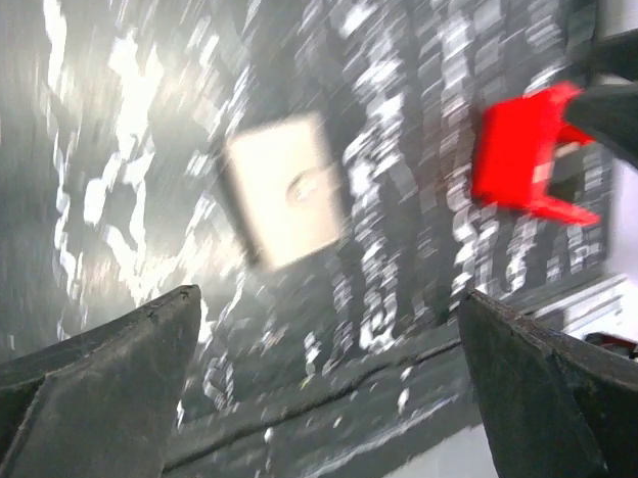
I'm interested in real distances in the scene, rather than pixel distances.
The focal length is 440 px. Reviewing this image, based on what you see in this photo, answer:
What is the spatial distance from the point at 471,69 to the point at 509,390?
1.414ft

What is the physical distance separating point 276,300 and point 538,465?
0.968 feet

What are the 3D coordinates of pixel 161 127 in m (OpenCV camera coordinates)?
(-0.106, -0.075, 0.300)

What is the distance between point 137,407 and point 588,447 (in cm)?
9.4

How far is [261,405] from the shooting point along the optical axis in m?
0.385

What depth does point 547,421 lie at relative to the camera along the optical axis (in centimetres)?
8.6

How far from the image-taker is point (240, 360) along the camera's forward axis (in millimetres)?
364

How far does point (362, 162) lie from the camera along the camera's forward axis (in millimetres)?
400

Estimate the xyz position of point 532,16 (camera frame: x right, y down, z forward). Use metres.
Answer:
(0.247, -0.258, 0.502)

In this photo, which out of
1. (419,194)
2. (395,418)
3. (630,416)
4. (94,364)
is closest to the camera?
(630,416)

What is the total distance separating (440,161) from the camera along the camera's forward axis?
17.96 inches

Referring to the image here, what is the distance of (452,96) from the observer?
17.73 inches

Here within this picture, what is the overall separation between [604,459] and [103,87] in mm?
305

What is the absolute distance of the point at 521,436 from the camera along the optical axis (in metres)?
0.098

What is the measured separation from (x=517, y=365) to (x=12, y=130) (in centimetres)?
28.6

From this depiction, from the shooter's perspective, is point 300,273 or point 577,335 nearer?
point 300,273

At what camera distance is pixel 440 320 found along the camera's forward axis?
50.0 centimetres

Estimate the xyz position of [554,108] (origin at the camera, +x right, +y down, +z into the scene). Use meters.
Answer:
(0.232, -0.129, 0.426)

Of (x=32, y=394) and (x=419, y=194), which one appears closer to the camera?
(x=32, y=394)

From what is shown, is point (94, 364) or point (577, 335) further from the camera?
point (577, 335)

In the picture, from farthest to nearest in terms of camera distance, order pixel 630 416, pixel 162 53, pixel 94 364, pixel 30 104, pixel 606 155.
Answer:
pixel 606 155
pixel 162 53
pixel 30 104
pixel 94 364
pixel 630 416

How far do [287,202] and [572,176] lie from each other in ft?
1.538

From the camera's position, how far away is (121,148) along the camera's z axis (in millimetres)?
289
